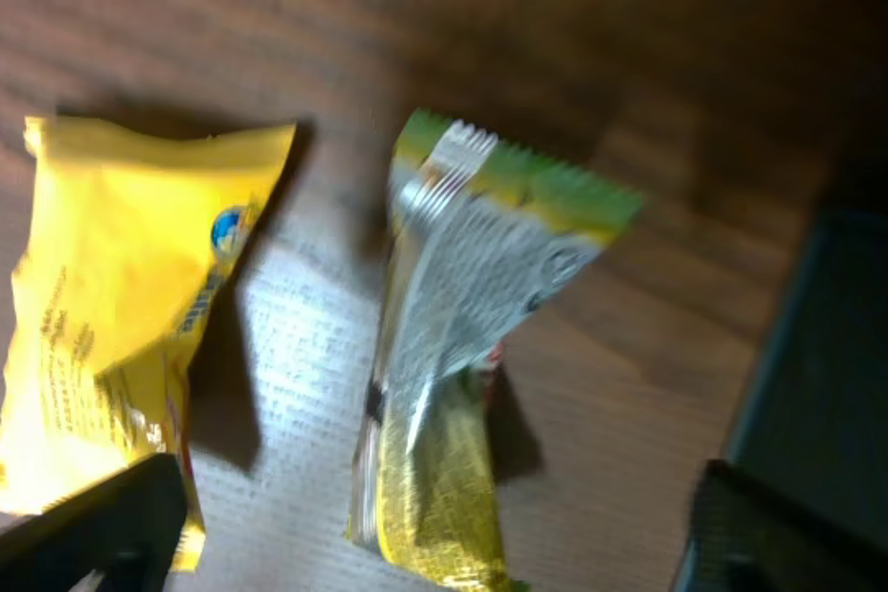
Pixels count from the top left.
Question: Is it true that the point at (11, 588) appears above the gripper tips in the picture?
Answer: No

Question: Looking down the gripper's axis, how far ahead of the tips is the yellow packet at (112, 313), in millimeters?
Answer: 28 mm

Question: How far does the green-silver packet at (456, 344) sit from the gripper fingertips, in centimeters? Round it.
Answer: 3 cm

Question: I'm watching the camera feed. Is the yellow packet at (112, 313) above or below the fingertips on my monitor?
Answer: Above

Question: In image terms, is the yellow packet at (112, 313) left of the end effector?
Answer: Yes

